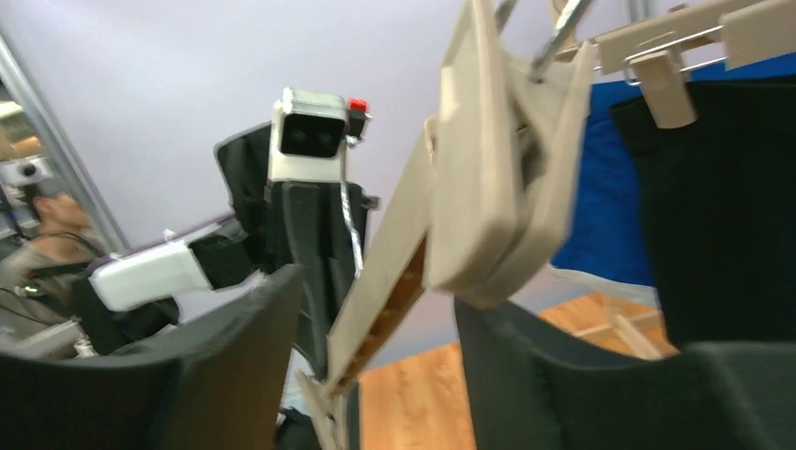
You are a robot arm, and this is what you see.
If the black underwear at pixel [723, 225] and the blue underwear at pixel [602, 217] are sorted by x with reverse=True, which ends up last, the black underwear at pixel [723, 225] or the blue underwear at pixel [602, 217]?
the blue underwear
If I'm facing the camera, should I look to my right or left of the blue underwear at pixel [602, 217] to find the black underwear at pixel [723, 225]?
left
